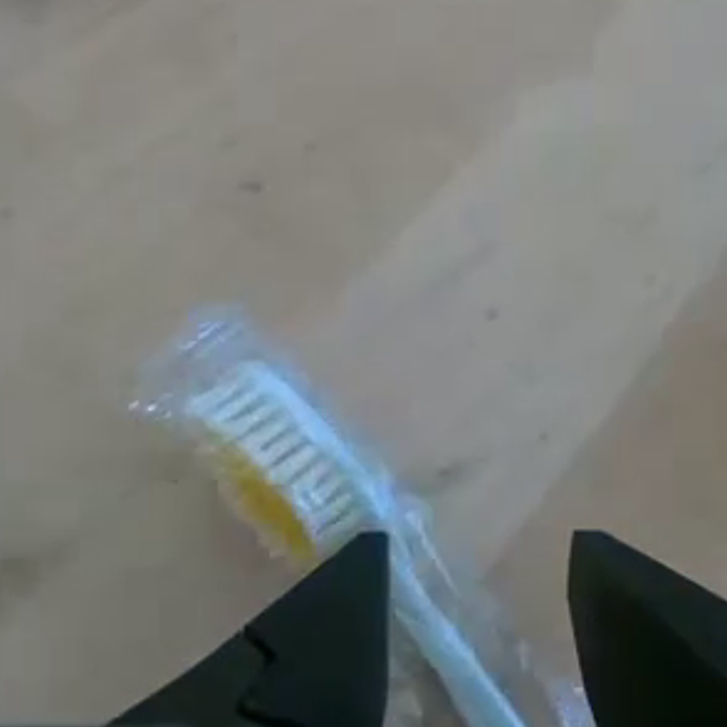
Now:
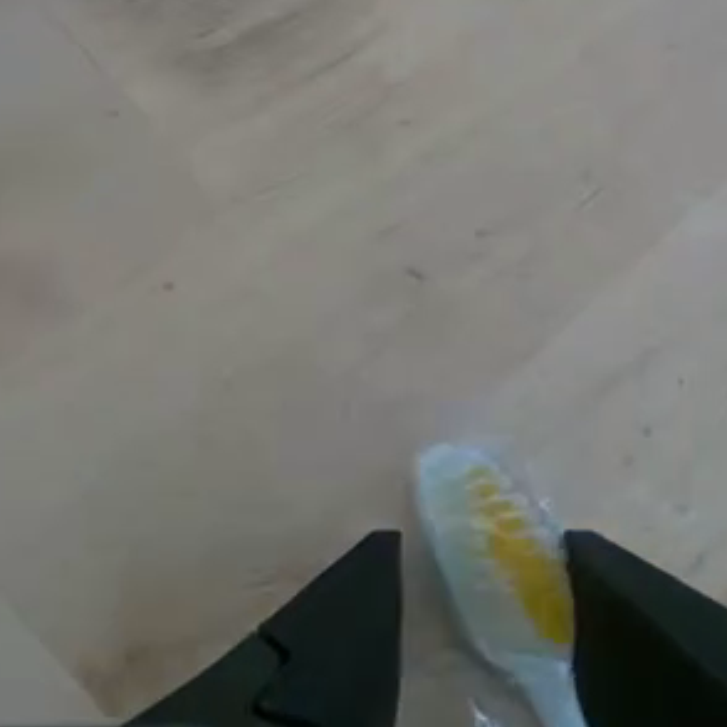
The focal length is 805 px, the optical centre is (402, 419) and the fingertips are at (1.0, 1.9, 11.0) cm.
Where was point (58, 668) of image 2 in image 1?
out of view
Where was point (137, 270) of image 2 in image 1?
out of view
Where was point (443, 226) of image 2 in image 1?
[272, 141]
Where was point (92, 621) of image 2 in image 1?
out of view
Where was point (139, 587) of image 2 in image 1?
[5, 503]
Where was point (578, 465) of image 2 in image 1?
[424, 351]
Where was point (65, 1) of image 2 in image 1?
out of view
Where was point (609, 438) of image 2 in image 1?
[452, 325]
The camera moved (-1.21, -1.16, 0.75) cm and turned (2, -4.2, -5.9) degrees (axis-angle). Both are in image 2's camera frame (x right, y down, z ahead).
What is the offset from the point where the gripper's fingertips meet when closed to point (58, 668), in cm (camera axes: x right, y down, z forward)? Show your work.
Match in image 1: out of view, so can't triangulate
Estimated depth: about 9.7 cm
Right of the camera = (x - centre x) * depth / focal length = (58 - 402) * 9.7 / 805 = -4.1 cm
Down from the camera = (y - centre y) * depth / focal length = (668 - 419) * 9.7 / 805 = 3.0 cm
From the fingertips = (right, down, depth) - fingertips = (-4.1, 3.0, 9.7) - (1.0, 1.9, 11.0) = (-5.1, 1.1, -1.3) cm
If I closed now, would that point be between the fingertips? no
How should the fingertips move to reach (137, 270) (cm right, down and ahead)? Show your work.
Match in image 1: out of view, so can't triangulate
Estimated depth: about 11.0 cm
Right of the camera = (x - centre x) * depth / focal length = (137 - 402) * 11.0 / 805 = -3.6 cm
Down from the camera = (y - centre y) * depth / focal length = (270 - 419) * 11.0 / 805 = -2.0 cm
From the fingertips = (right, down, depth) - fingertips = (-3.6, -2.0, 11.0) - (1.0, 1.9, 11.0) = (-4.6, -3.9, 0.0) cm
If I closed now, would that point be between the fingertips? no
